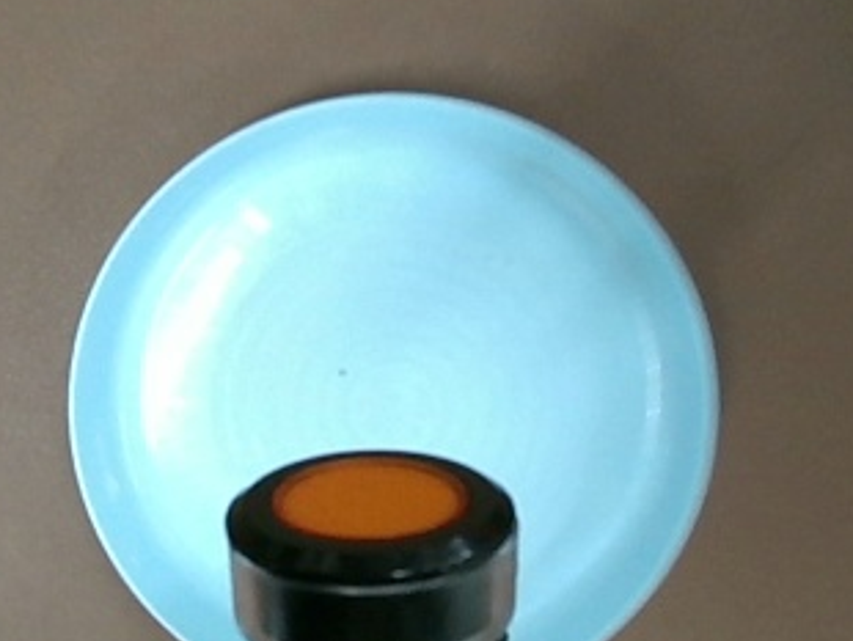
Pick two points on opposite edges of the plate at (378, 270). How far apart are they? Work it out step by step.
Actual size ≈ 18.8 cm
Edge pixels: (69, 389), (716, 377)
Size in the image = sqrt((716 - 69)^2 + (389 - 377)^2) = 647 px
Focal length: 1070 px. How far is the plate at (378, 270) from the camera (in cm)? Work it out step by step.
Distance from the camera = focal length * actual size / size in the image = 1070 * 18.8 / 647 = 31.1 cm
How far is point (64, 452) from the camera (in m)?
0.324
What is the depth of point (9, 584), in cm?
33.2
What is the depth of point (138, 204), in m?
0.308
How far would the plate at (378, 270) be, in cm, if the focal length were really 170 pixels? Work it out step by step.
Distance from the camera = focal length * actual size / size in the image = 170 * 18.8 / 647 = 4.9 cm
